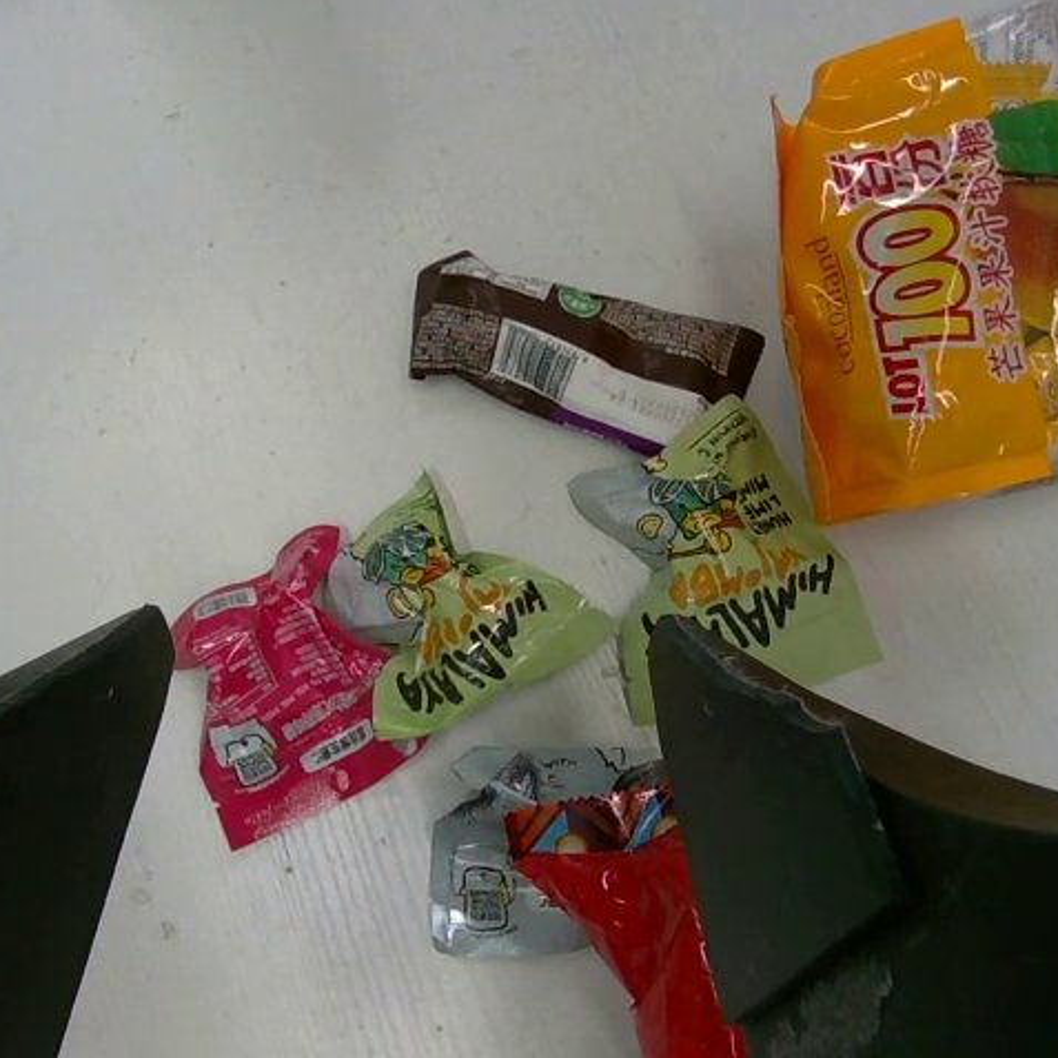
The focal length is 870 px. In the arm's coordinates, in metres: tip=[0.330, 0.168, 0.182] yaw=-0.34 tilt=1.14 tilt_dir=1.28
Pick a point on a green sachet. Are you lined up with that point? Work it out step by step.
Green sachet: pixel (491, 624)
Spot straight below the gripper: (465, 696)
Gap right in the image ≈ 0.008 m
Gap up in the image ≈ 0.024 m
Image right, in the arm's axes = (cos(yaw), sin(yaw)) = (cos(-0.34), sin(-0.34)) = (0.943, -0.333)
Image up, in the arm's axes = (-sin(yaw), cos(yaw)) = (0.333, 0.943)
Move = gap right × image right + gap up × image up = 0.008 × (0.943, -0.333) + 0.024 × (0.333, 0.943) = (0.016, 0.020) m
Target = tip + move = (0.330, 0.168) + (0.016, 0.020) = (0.346, 0.188) m
Distance to move = √(0.016² + 0.020²) = 0.026 m
Lined up (within 0.02 m)? 0.026 ≥ 0.02, so no
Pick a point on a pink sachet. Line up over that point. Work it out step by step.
Pink sachet: pixel (293, 748)
Spot straight below the gripper: (465, 696)
Gap right in the image ≈ -0.061 m
Gap up in the image ≈ -0.019 m
Image right, in the arm's axes = (cos(yaw), sin(yaw)) = (cos(-0.34), sin(-0.34)) = (0.943, -0.333)
Image up, in the arm's axes = (-sin(yaw), cos(yaw)) = (0.333, 0.943)
Move = gap right × image right + gap up × image up = -0.061 × (0.943, -0.333) + (-0.019) × (0.333, 0.943) = (-0.064, 0.002) m
Target = tip + move = (0.330, 0.168) + (-0.064, 0.002) = (0.266, 0.170) m
Distance to move = √((-0.064)² + 0.002²) = 0.064 m
Lined up before the move (within 0.02 m)? 0.064 ≥ 0.02, so no
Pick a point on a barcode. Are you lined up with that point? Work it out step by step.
Barcode: pixel (529, 358)
Spot straight below the gripper: (465, 696)
Gap right in the image ≈ 0.022 m
Gap up in the image ≈ 0.119 m
Image right, in the arm's axes = (cos(yaw), sin(yaw)) = (cos(-0.34), sin(-0.34)) = (0.943, -0.333)
Image up, in the arm's axes = (-sin(yaw), cos(yaw)) = (0.333, 0.943)
Move = gap right × image right + gap up × image up = 0.022 × (0.943, -0.333) + 0.119 × (0.333, 0.943) = (0.060, 0.105) m
Target = tip + move = (0.330, 0.168) + (0.060, 0.105) = (0.390, 0.273) m
Distance to move = √(0.060² + 0.105²) = 0.121 m
Lined up (within 0.02 m)? 0.121 ≥ 0.02, so no
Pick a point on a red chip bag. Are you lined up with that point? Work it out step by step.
Red chip bag: pixel (633, 897)
Spot straight below the gripper: (465, 696)
Gap right in the image ≈ 0.047 m
Gap up in the image ≈ -0.055 m
Image right, in the arm's axes = (cos(yaw), sin(yaw)) = (cos(-0.34), sin(-0.34)) = (0.943, -0.333)
Image up, in the arm's axes = (-sin(yaw), cos(yaw)) = (0.333, 0.943)
Move = gap right × image right + gap up × image up = 0.047 × (0.943, -0.333) + (-0.055) × (0.333, 0.943) = (0.026, -0.068) m
Target = tip + move = (0.330, 0.168) + (0.026, -0.068) = (0.356, 0.100) m
Distance to move = √(0.026² + (-0.068)²) = 0.073 m
Lined up (within 0.02 m)? 0.073 ≥ 0.02, so no
